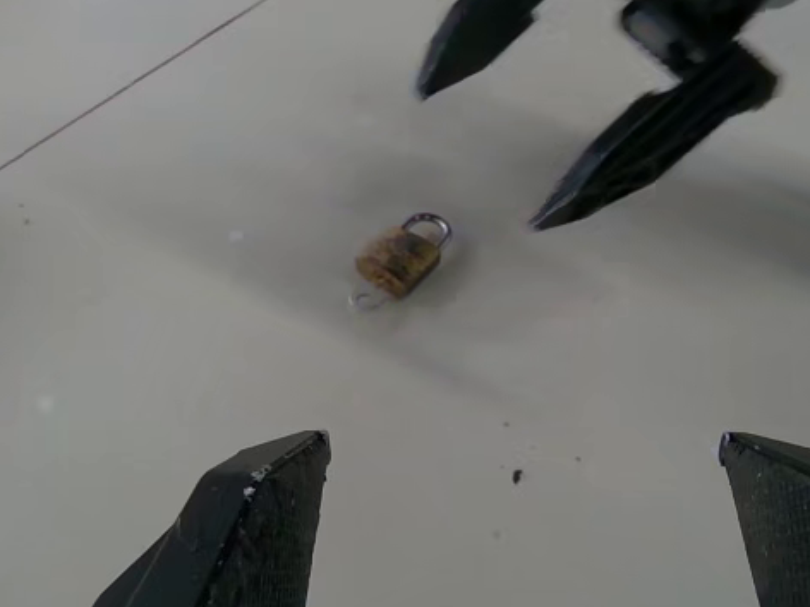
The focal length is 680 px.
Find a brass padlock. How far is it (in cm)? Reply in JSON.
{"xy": [400, 258], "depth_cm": 23.3}
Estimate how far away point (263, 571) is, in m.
0.073
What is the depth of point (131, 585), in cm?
6.3
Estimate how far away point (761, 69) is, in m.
0.201
